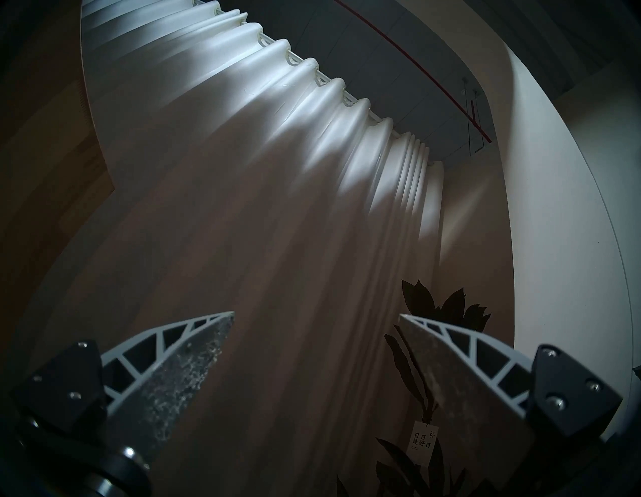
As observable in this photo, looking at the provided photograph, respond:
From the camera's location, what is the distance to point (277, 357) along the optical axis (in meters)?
0.82

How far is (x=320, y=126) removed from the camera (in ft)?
4.57

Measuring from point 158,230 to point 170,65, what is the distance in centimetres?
88.7

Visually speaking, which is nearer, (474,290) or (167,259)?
(167,259)

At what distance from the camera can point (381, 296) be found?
3.743ft

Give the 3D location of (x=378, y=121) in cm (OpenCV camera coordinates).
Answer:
(43.2, -95.3, 176.2)

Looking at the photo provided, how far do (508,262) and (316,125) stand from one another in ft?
4.18

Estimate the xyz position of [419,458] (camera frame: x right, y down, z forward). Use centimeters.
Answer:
(29.8, 63.1, 62.9)

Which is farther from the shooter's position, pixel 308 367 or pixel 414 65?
pixel 414 65

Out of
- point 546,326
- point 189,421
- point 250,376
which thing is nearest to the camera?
point 546,326

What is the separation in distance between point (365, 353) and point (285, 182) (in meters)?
0.83

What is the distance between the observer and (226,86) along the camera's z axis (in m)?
1.15

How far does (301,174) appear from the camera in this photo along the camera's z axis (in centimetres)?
120.5

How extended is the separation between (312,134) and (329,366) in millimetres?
1161

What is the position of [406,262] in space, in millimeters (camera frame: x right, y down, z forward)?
(466, 75, 1314)

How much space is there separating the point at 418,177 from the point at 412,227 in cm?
41.9

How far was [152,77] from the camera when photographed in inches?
37.31

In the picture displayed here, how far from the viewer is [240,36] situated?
1.31 metres

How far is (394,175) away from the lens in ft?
4.95

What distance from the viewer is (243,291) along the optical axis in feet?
2.78

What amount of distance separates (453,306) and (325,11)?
415.4 centimetres

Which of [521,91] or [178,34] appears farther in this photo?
[178,34]

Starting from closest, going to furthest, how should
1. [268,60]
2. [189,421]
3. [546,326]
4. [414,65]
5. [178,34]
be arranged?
[546,326] < [189,421] < [178,34] < [268,60] < [414,65]
